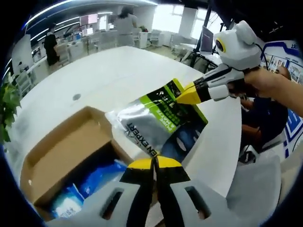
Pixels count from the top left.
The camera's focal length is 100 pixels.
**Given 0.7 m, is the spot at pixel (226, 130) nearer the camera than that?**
Yes.

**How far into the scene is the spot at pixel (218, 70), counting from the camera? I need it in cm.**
The camera is 15.2 cm from the spot at pixel (218, 70).

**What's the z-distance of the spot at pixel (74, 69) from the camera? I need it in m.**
I'd say 0.459 m.

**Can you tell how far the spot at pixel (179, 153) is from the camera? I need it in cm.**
The camera is 16.1 cm from the spot at pixel (179, 153).

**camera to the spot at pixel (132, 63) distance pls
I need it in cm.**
I'd say 54.4 cm.

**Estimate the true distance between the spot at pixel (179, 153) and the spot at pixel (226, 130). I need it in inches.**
approx 10.3 in

